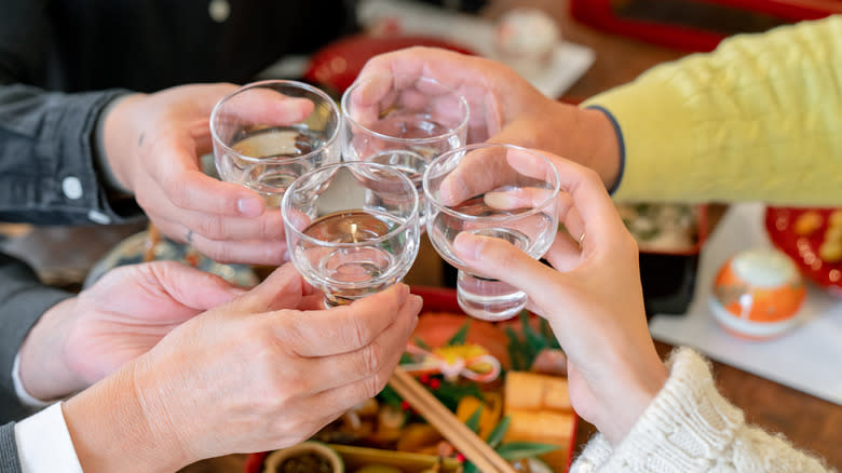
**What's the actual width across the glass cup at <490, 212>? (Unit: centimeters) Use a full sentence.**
The true width of the glass cup at <490, 212> is 6 cm.

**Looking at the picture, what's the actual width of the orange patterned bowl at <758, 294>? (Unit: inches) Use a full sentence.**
The orange patterned bowl at <758, 294> has a width of 2 in.

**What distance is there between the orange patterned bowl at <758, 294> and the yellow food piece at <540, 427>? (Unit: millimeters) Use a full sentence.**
The Euclidean distance from the orange patterned bowl at <758, 294> to the yellow food piece at <540, 427> measures 174 mm.

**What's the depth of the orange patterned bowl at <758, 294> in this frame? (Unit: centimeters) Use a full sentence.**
The range from the camera to the orange patterned bowl at <758, 294> is 65 cm.

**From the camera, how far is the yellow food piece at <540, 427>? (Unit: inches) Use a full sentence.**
The yellow food piece at <540, 427> lies at roughly 23 in from the camera.

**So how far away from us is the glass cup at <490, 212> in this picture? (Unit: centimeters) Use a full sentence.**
The camera is separated from the glass cup at <490, 212> by 54 cm.

